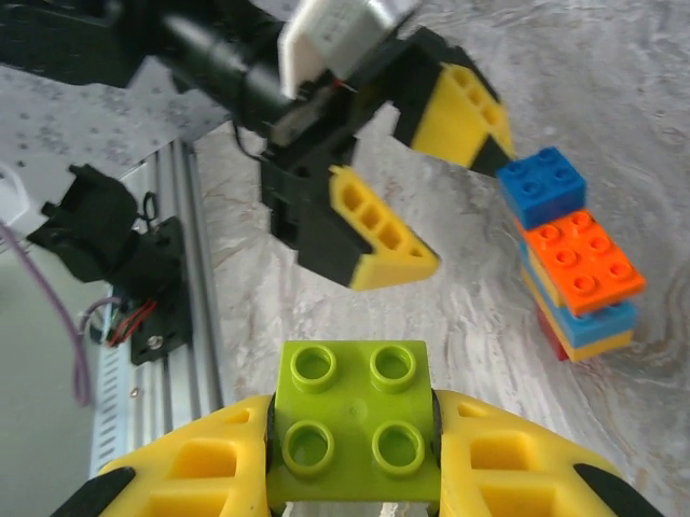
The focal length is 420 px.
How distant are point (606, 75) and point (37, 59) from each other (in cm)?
45.2

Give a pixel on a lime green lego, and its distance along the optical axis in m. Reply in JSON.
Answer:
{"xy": [350, 415], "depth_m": 0.080}

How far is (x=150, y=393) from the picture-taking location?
40.1 centimetres

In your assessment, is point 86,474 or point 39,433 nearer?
point 86,474

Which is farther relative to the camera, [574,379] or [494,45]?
[494,45]

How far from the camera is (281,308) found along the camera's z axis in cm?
39.6

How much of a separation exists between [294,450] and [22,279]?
747 mm

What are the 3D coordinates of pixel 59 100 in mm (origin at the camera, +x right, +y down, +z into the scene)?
(-412, -228, 598)

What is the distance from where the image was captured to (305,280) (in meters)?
0.403

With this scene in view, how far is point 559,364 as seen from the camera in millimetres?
274

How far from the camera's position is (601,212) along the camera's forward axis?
32.2cm

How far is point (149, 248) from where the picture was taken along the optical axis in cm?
44.7

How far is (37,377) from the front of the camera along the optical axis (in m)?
0.485

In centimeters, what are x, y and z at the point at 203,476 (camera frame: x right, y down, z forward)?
(-2.3, 3.5, 6.6)

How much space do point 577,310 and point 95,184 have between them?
0.401 metres

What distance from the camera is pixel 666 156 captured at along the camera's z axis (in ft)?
1.068

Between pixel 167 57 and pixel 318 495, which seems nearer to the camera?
pixel 318 495
